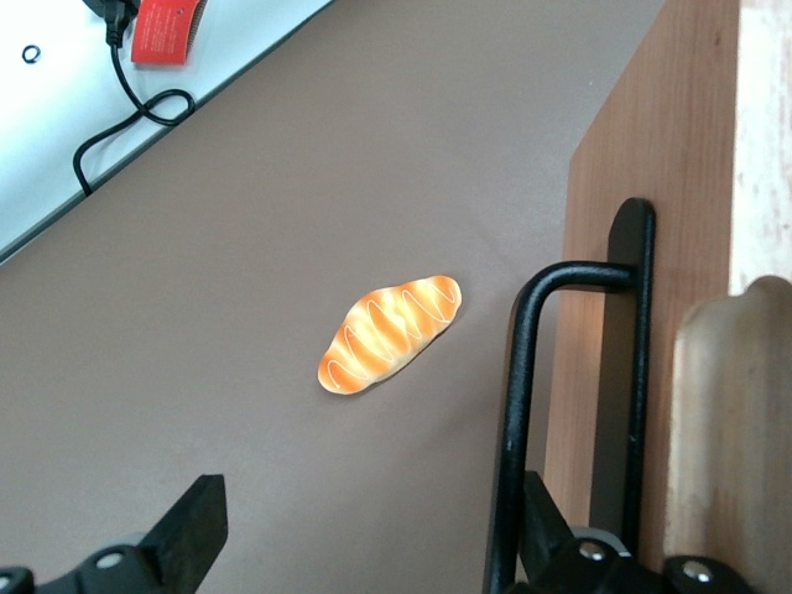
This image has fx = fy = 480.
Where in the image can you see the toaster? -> no toaster visible
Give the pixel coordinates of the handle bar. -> (514, 410)
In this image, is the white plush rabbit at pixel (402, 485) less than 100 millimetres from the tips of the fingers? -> white plush rabbit not visible
